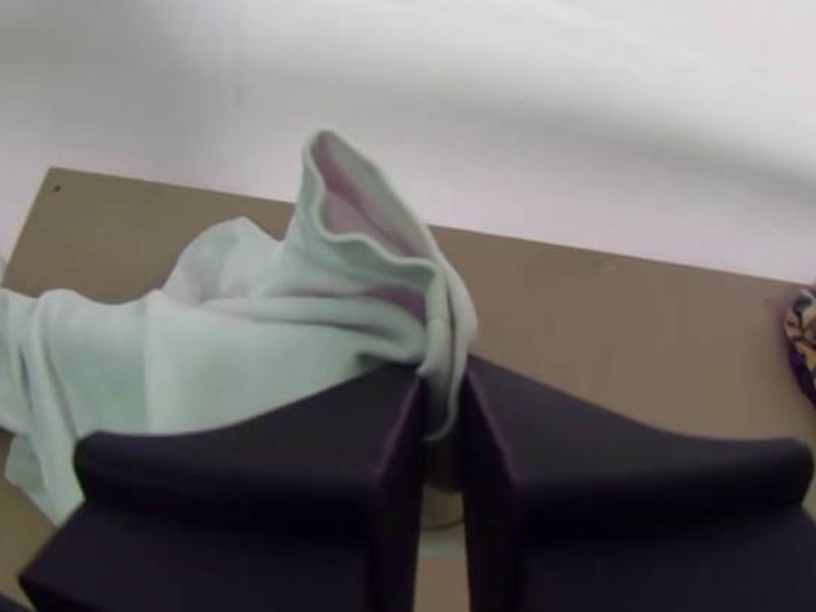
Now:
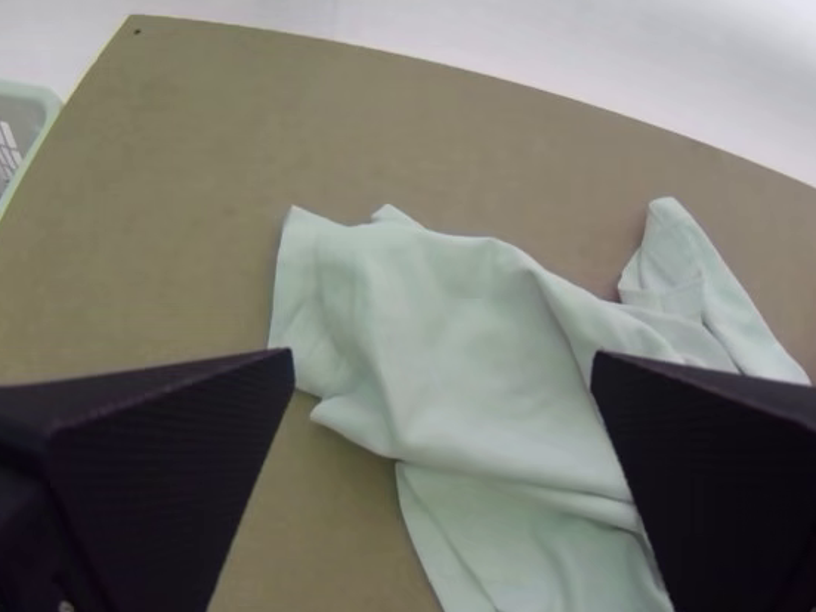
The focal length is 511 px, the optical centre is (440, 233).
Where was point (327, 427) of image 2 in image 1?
hidden
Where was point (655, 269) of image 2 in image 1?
hidden
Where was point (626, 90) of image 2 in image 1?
[512, 201]
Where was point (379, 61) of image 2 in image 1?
[268, 210]
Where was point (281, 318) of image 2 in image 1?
hidden
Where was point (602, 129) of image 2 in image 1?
[480, 254]
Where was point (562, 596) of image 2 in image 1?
out of view
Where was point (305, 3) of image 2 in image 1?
[201, 150]
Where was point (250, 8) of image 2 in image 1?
[154, 154]
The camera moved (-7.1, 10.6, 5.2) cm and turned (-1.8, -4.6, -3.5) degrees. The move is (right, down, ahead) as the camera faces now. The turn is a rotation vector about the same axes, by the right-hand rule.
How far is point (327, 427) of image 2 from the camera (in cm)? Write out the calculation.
Match in image 1: hidden, so can't triangulate
Estimated depth: about 27.3 cm
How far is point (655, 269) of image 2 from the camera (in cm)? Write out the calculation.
Match in image 1: hidden, so can't triangulate
Estimated depth: about 36.5 cm
